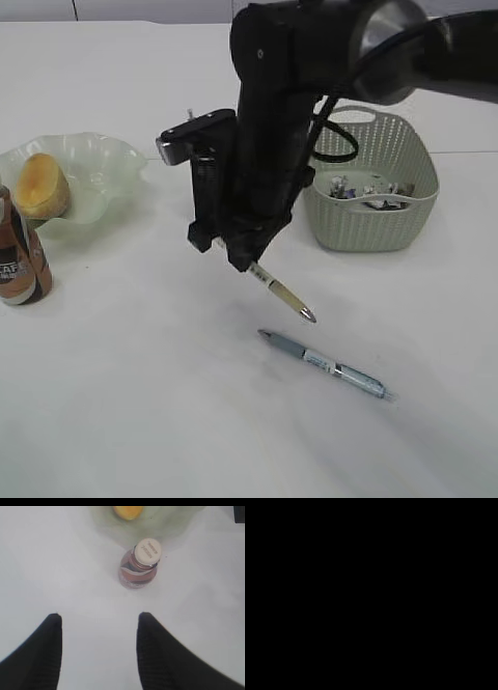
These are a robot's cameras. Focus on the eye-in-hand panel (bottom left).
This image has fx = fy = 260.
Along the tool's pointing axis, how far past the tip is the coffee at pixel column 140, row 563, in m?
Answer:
Around 0.203 m.
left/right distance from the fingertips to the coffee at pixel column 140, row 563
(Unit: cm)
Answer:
Right: 5.3 cm.
